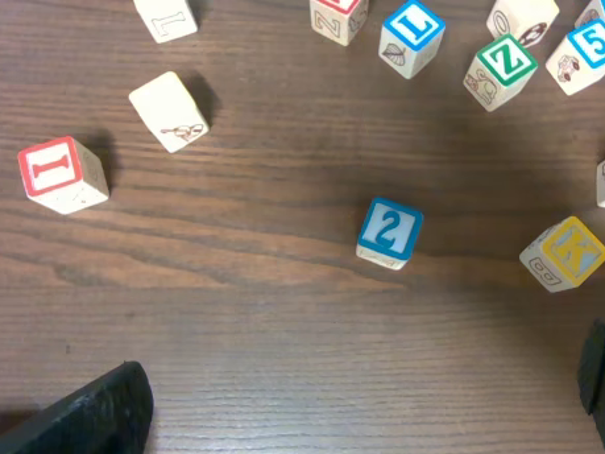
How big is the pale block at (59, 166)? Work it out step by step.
Actual span: about 4.1 cm
Endpoints: (52, 141), (73, 211)
Apparent span = sqrt((73 - 52)^2 + (211 - 141)^2) = 73 px
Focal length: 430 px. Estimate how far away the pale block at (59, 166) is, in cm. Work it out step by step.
Depth = focal length * actual span / apparent span = 430 * 4.1 / 73 = 24.2 cm
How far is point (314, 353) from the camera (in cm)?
24.8
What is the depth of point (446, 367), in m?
0.249
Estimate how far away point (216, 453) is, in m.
0.233
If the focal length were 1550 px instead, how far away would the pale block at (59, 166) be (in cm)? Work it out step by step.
Depth = focal length * actual span / apparent span = 1550 * 4.1 / 73 = 87.1 cm
